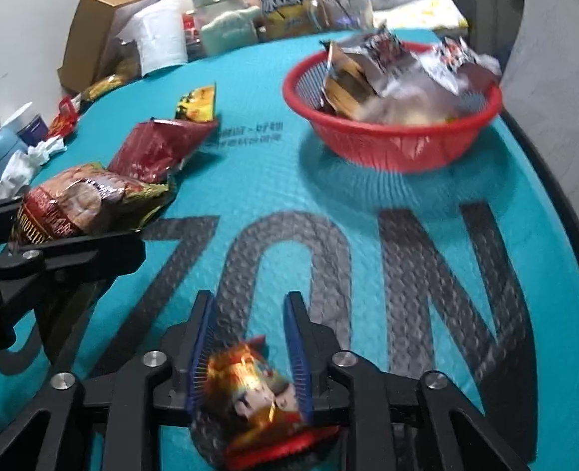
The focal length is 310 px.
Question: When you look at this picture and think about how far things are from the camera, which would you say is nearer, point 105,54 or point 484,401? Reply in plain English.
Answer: Checking point 105,54 against point 484,401, the one with less depth is point 484,401.

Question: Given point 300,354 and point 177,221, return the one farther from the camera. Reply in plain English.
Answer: In this photo, of point 300,354 and point 177,221, the more distant one is point 177,221.

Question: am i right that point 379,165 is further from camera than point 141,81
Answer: Nope

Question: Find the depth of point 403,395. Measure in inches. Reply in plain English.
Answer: The z-distance from the camera to point 403,395 is 2.8 inches.

